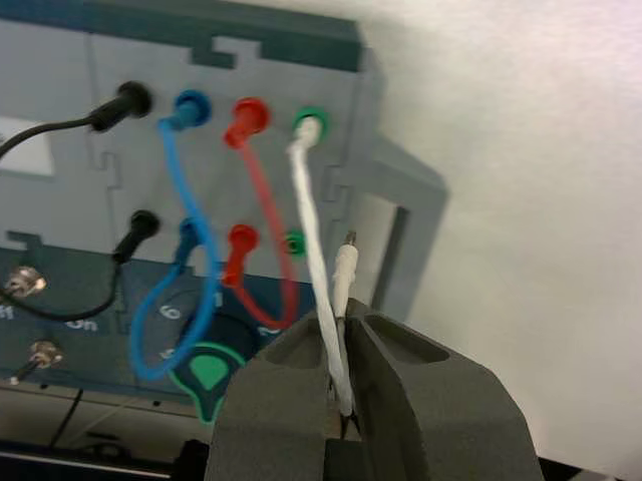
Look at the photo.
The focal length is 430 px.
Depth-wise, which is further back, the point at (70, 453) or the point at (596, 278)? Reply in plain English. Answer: Of the point at (70, 453) and the point at (596, 278), the camera is farther from the point at (70, 453).
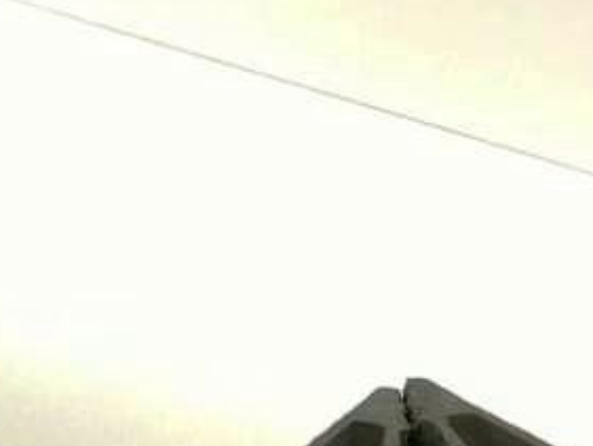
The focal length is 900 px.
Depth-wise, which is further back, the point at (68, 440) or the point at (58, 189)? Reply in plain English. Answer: Of the point at (68, 440) and the point at (58, 189), the camera is farther from the point at (58, 189).
